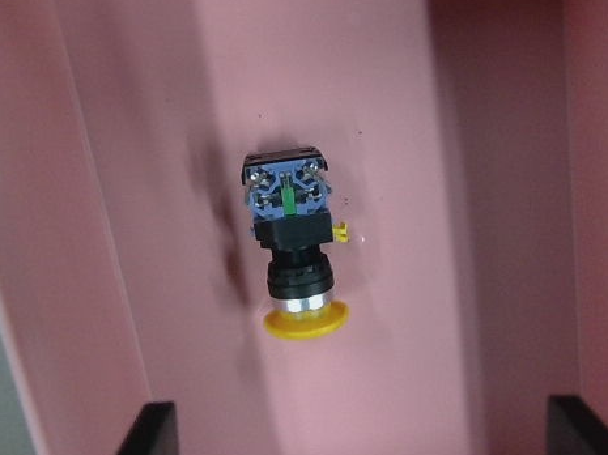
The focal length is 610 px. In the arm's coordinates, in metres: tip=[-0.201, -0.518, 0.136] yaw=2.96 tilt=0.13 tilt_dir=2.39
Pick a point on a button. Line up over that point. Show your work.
Button: at (293, 246)
Going straight down, the gripper lands at: (316, 291)
Gap right in the picture ≈ -0.010 m
Gap up in the picture ≈ 0.020 m
Picture right, in the arm's axes = (cos(yaw), sin(yaw)) = (cos(2.96), sin(2.96)) = (-0.984, 0.181)
Picture up, in the arm's axes = (-sin(yaw), cos(yaw)) = (-0.181, -0.984)
Move = gap right × picture right + gap up × picture up = -0.010 × (-0.984, 0.181) + 0.020 × (-0.181, -0.984) = (0.006, -0.021) m
Goal = tip + move = (-0.201, -0.518) + (0.006, -0.021) = (-0.195, -0.539) m
Length of the move = √(0.006² + (-0.021)²) = 0.022 m
Already lined up (within 0.02 m)? 0.022 ≥ 0.02, so no
